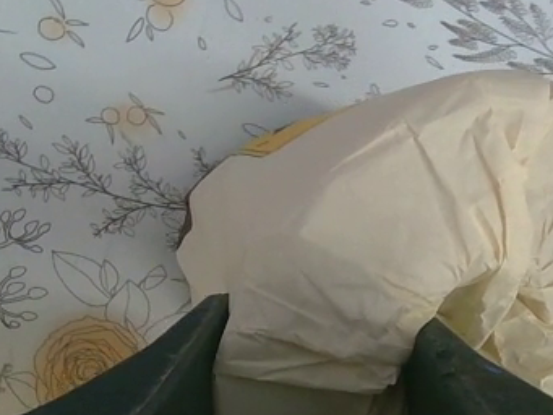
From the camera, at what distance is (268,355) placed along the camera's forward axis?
0.115 metres

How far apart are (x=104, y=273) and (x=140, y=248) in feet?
0.049

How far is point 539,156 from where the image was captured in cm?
13.4

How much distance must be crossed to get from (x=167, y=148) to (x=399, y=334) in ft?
0.471

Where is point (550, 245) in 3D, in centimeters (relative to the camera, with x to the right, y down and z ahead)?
(6.0, 0.8, 13.4)

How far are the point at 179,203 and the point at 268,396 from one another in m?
0.128

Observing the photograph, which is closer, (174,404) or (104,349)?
(174,404)

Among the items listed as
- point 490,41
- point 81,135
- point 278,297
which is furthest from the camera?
point 490,41

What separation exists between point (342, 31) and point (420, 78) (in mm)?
37

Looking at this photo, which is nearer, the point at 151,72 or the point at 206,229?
the point at 206,229

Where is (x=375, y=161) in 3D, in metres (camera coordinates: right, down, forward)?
(0.019, -0.009, 0.122)

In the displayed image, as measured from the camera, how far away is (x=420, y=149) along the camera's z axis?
0.408 feet

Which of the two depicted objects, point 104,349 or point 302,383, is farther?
point 104,349

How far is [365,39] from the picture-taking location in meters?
0.252

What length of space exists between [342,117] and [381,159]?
0.019 meters

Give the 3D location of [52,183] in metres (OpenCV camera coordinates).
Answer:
(-0.077, -0.008, 0.228)

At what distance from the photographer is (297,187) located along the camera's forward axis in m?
0.126

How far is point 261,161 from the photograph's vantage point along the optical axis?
0.489 ft

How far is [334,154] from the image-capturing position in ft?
0.416

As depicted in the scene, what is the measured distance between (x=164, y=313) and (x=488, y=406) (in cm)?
16.9

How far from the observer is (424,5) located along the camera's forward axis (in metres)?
0.257

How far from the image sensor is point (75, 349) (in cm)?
22.9

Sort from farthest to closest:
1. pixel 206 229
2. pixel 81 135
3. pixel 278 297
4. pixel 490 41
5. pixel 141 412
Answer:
pixel 490 41, pixel 81 135, pixel 206 229, pixel 278 297, pixel 141 412
